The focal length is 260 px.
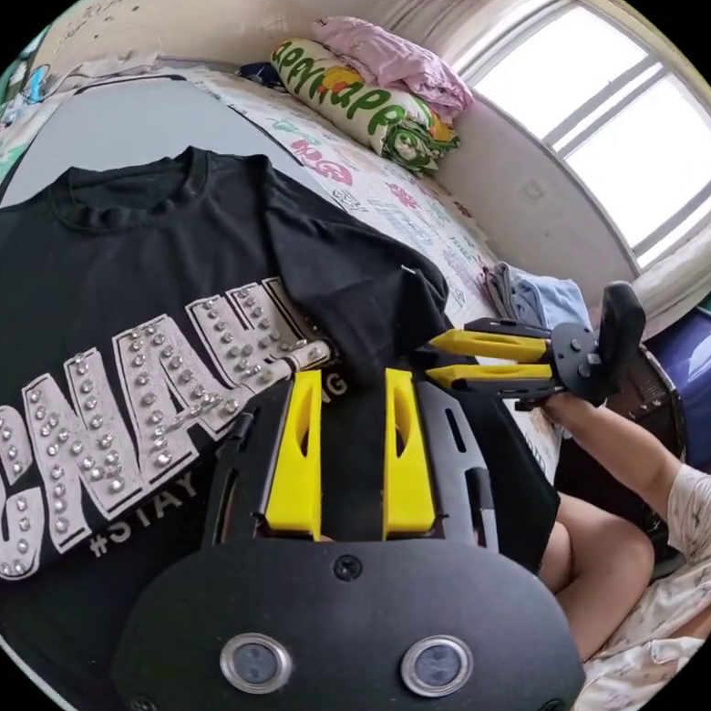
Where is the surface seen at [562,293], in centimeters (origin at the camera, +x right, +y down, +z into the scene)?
(58.2, -17.9, 56.8)

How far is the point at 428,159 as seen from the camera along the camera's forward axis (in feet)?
3.398

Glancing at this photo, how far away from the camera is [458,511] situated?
0.060 m

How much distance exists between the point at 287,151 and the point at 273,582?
62.5 cm

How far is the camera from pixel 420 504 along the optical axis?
6.3 cm

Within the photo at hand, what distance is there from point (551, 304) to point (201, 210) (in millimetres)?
748

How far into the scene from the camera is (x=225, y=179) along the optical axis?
0.257m

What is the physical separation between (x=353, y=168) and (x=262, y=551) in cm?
78.6

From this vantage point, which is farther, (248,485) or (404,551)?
(248,485)

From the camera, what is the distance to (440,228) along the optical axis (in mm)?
729

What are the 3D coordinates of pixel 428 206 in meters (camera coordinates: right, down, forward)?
(0.259, -0.531, 0.804)

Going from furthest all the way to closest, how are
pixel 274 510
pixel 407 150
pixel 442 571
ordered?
pixel 407 150, pixel 274 510, pixel 442 571

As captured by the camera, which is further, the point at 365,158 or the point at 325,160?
the point at 365,158

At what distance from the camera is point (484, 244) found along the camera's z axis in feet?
3.403

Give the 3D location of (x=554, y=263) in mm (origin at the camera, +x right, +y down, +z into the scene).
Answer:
(1000, -472, 1011)

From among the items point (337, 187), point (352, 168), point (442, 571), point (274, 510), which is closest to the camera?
point (442, 571)

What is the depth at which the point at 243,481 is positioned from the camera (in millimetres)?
68

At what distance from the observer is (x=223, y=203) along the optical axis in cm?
23.4

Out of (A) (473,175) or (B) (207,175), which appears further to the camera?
(A) (473,175)

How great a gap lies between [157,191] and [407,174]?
3.512ft

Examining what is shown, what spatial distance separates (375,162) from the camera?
0.776 metres

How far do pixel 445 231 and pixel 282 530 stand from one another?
878 millimetres

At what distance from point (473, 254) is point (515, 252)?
55.6 cm
